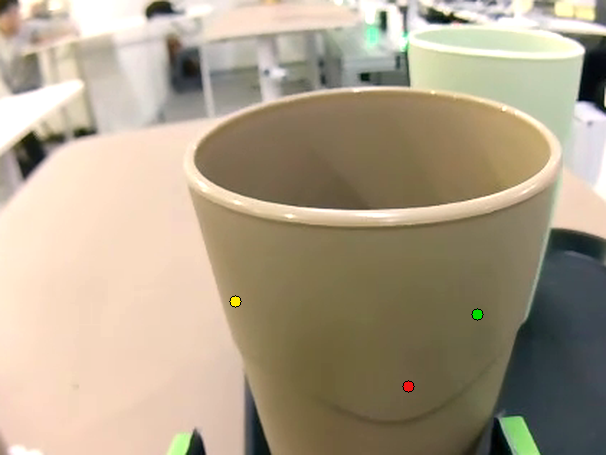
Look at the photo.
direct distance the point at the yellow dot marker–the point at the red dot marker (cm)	3.9
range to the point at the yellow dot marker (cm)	10.5
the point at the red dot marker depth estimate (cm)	10.0
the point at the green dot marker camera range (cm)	9.3
